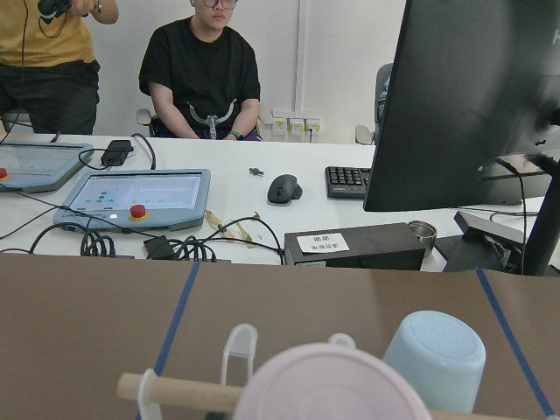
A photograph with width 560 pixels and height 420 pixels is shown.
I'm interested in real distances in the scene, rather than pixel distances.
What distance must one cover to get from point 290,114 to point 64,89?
4.240 feet

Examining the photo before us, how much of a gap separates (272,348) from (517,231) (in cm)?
58.1

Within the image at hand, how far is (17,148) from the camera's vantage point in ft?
3.526

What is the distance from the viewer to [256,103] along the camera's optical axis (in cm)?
179.2

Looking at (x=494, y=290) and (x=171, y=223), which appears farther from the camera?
(x=171, y=223)

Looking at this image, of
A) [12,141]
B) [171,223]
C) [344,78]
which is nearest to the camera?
[171,223]

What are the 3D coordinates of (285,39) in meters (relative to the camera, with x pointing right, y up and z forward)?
(0.025, 0.924, 2.213)

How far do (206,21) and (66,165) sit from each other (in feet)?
2.861

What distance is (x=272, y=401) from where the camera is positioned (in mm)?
177

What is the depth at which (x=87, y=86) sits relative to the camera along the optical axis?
1.518 meters

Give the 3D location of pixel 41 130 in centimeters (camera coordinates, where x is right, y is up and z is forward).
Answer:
(-86.1, 28.0, 145.2)

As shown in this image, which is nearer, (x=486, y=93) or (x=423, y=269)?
(x=486, y=93)

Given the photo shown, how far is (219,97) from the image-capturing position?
1.708 m

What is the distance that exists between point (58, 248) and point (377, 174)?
60.0 centimetres

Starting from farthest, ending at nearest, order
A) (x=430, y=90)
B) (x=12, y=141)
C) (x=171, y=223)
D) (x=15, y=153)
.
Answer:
(x=12, y=141) → (x=15, y=153) → (x=171, y=223) → (x=430, y=90)

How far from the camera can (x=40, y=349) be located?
1.467 feet

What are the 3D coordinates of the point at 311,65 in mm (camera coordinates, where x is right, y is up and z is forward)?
(174, 811, 2285)

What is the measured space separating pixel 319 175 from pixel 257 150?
0.724ft

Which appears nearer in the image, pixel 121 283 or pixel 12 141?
pixel 121 283

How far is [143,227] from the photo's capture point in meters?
0.786

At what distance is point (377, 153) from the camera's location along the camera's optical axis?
580mm

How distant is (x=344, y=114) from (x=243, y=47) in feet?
2.910

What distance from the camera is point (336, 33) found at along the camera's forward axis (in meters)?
2.194
